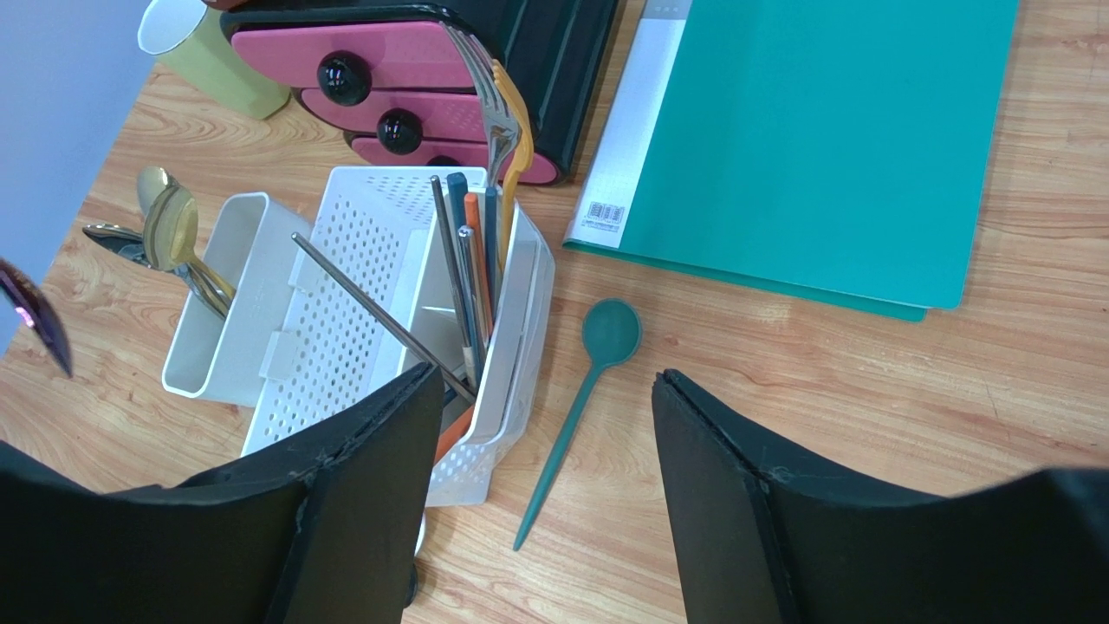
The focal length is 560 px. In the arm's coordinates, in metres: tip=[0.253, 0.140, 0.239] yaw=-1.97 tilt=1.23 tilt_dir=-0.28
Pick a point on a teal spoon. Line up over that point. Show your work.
Teal spoon: pixel (610, 328)
Going straight down, the gripper lands at: (663, 448)
Error right in the image ≈ -0.028 m
Error up in the image ≈ 0.078 m
Image right, in the arm's axes = (cos(yaw), sin(yaw)) = (cos(-1.97), sin(-1.97)) = (-0.389, -0.921)
Image up, in the arm's axes = (-sin(yaw), cos(yaw)) = (0.921, -0.389)
Move = error right * image right + error up * image up = -0.028 * (-0.389, -0.921) + 0.078 * (0.921, -0.389) = (0.083, -0.005) m
Goal = tip + move = (0.253, 0.140) + (0.083, -0.005) = (0.336, 0.135) m
Distance to move = sqrt(0.083^2 + (-0.005)^2) = 0.083 m
Already lined up (within 0.02 m)? 0.083 >= 0.02, so no
